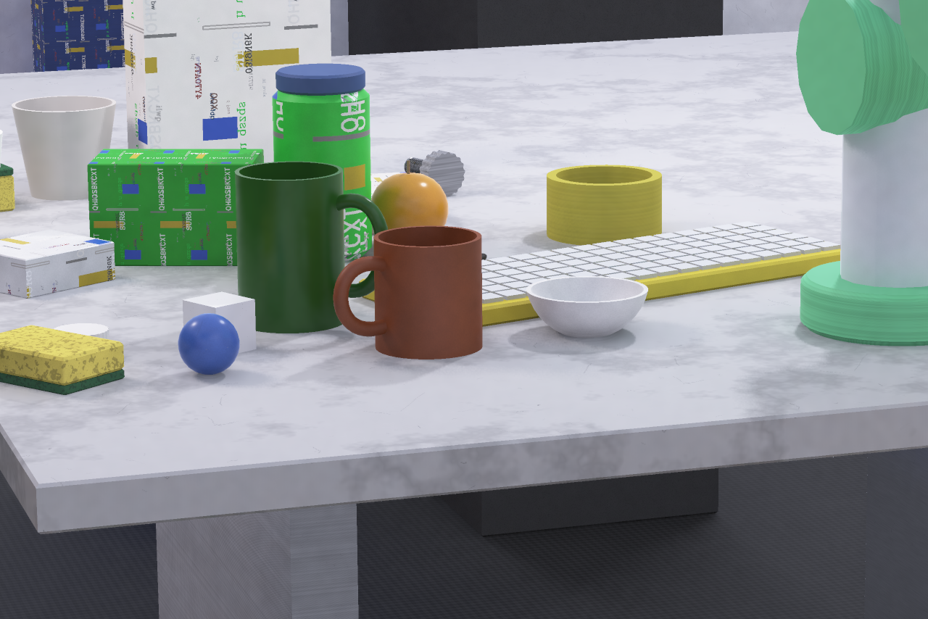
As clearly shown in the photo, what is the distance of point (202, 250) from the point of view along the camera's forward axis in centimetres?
229.3

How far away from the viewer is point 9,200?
8.247ft

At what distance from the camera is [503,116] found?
2.968 m

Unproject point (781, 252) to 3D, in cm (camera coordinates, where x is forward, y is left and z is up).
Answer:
(224.2, -23.5, 4.2)

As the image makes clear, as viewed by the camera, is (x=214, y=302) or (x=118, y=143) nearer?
(x=214, y=302)

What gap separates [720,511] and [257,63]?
8.001ft

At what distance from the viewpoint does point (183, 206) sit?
228.7 cm

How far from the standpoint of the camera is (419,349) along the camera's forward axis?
2.001 metres

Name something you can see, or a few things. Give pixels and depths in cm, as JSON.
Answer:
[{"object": "bolt", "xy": [440, 169], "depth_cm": 255.0}, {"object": "mug", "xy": [420, 292], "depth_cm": 199.2}]

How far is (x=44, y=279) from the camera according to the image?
7.221 ft

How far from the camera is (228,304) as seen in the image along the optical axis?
2014mm

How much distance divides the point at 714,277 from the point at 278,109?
35.9cm

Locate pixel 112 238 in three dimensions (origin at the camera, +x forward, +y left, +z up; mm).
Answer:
(2295, 266, 54)

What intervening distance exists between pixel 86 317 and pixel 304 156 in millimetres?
240

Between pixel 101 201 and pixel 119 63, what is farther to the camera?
pixel 119 63

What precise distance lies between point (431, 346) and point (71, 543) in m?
2.842

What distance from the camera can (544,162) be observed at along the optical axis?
271.5 centimetres

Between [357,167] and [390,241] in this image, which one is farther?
[357,167]
